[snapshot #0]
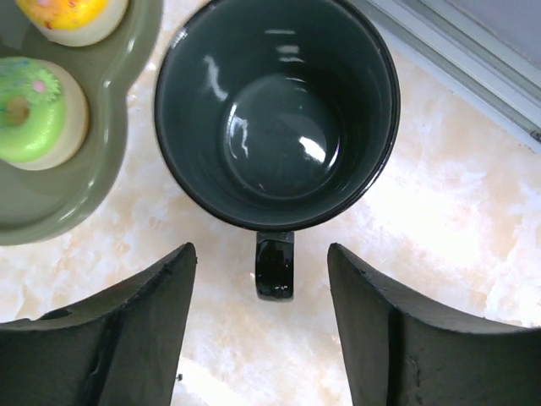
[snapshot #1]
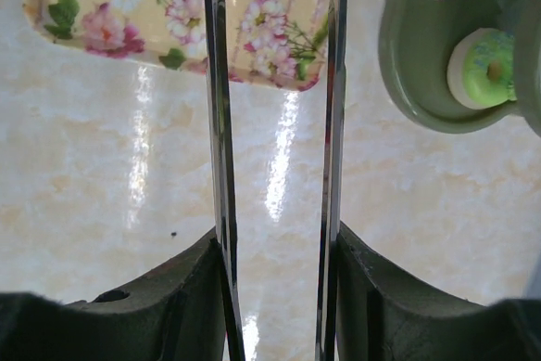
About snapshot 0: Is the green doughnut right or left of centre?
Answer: left
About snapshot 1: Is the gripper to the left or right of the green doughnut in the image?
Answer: left
